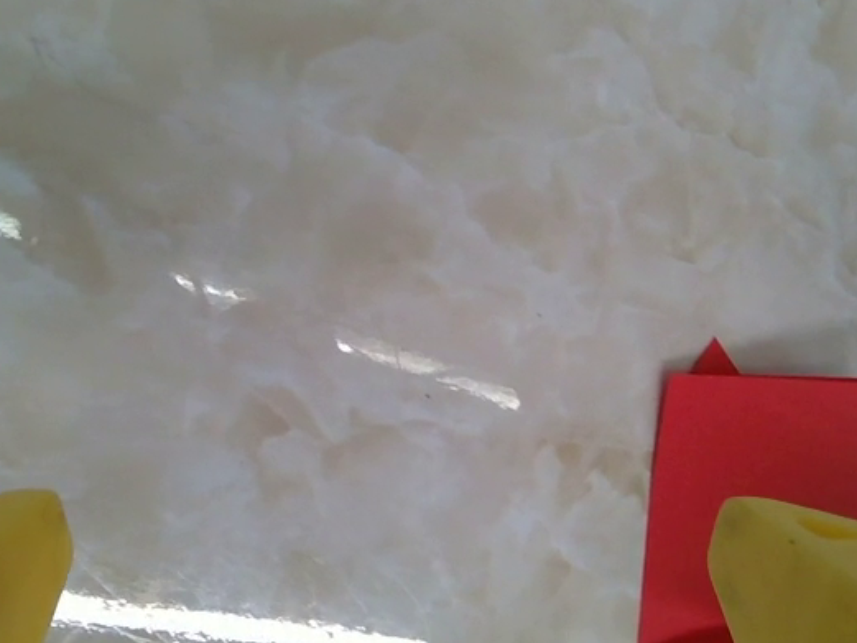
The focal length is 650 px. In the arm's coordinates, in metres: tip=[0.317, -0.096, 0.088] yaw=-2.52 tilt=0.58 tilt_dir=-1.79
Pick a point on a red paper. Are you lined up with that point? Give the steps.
Red paper: pixel (808, 441)
Where the gripper would land: (258, 404)
Offset right in the image ≈ 0.178 m
Offset up in the image ≈ -0.026 m
Image right, in the arm's axes = (cos(yaw), sin(yaw)) = (cos(-2.52), sin(-2.52)) = (-0.813, -0.582)
Image up, in the arm's axes = (-sin(yaw), cos(yaw)) = (0.582, -0.813)
Move = offset right * image right + offset up * image up = 0.178 * (-0.813, -0.582) + (-0.026) * (0.582, -0.813) = (-0.160, -0.082) m
Target = tip + move = (0.317, -0.096) + (-0.160, -0.082) = (0.157, -0.178) m
Distance to move = sqrt((-0.160)^2 + (-0.082)^2) = 0.180 m
Lined up (within 0.02 m)? 0.180 >= 0.02, so no
